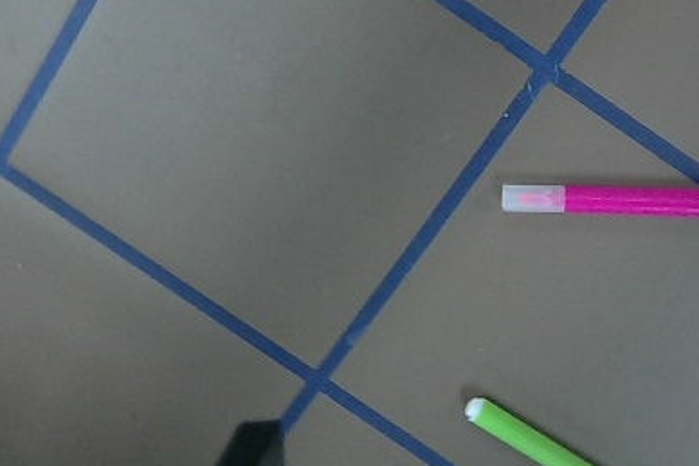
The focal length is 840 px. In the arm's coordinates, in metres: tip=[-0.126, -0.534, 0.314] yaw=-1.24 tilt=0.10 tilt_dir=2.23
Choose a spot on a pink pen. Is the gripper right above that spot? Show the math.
Pink pen: at (622, 202)
Where the gripper would land: (546, 156)
Offset right in the picture ~ 0.042 m
Offset up in the picture ~ -0.024 m
Picture right, in the arm's axes = (cos(yaw), sin(yaw)) = (cos(-1.24), sin(-1.24)) = (0.325, -0.946)
Picture up, in the arm's axes = (-sin(yaw), cos(yaw)) = (0.946, 0.325)
Move = offset right * picture right + offset up * picture up = 0.042 * (0.325, -0.946) + (-0.024) * (0.946, 0.325) = (-0.009, -0.048) m
New position = tip + move = (-0.126, -0.534) + (-0.009, -0.048) = (-0.135, -0.582) m
Distance to move = sqrt((-0.009)**2 + (-0.048)**2) = 0.049 m
Lined up (within 0.02 m)? 0.049 >= 0.02, so no
